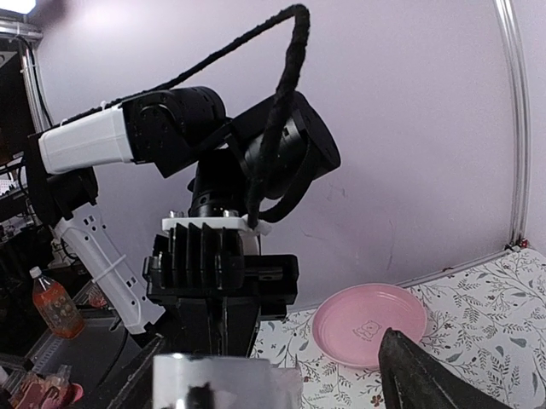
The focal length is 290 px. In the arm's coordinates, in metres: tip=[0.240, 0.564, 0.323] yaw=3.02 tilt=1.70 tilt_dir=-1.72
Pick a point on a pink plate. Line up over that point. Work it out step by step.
Pink plate: at (351, 321)
Going straight down, the gripper lands: below the picture
Gap right in the picture: about 0.073 m
Gap up in the picture: about 0.319 m
Picture right, in the arm's axes = (cos(yaw), sin(yaw)) = (cos(3.02), sin(3.02)) = (-0.993, 0.121)
Picture up, in the arm's axes = (-sin(yaw), cos(yaw)) = (-0.121, -0.993)
Move = gap right * picture right + gap up * picture up = 0.073 * (-0.993, 0.121) + 0.319 * (-0.121, -0.993) = (-0.111, -0.308) m
Target = tip + move = (0.240, 0.564) + (-0.111, -0.308) = (0.129, 0.256) m
Length of the move = sqrt((-0.111)^2 + (-0.308)^2) = 0.327 m
Lined up already (within 0.02 m)? 0.327 >= 0.02, so no
